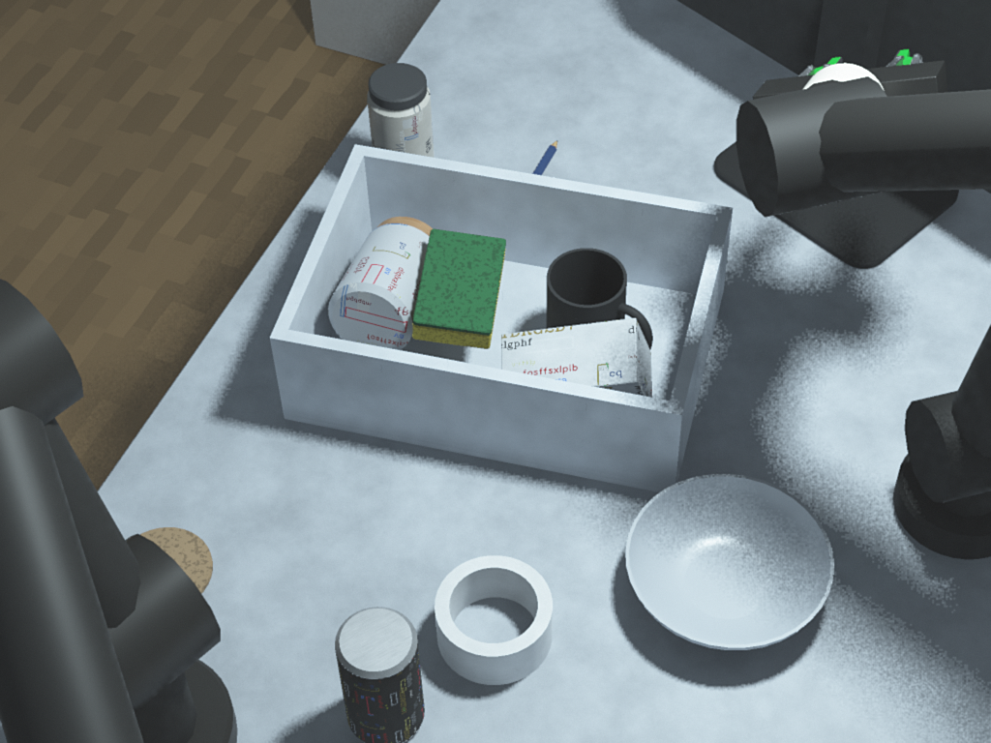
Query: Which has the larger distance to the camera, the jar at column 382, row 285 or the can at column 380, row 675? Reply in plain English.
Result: Seen from the camera, of the jar at column 382, row 285 and the can at column 380, row 675 the further one is the jar.
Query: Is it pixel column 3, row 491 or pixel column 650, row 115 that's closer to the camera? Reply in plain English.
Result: Of pixel column 3, row 491 and pixel column 650, row 115, the one in front from the camera's view is pixel column 3, row 491.
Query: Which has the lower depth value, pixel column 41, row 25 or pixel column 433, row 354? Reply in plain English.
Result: Measured from the camera, the closer of pixel column 41, row 25 and pixel column 433, row 354 is pixel column 433, row 354.
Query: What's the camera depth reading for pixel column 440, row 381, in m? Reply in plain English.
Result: The distance from the camera to pixel column 440, row 381 is 1.63 m.
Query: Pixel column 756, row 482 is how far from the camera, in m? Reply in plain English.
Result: Along the camera's viewing axis, pixel column 756, row 482 is 1.63 m out.
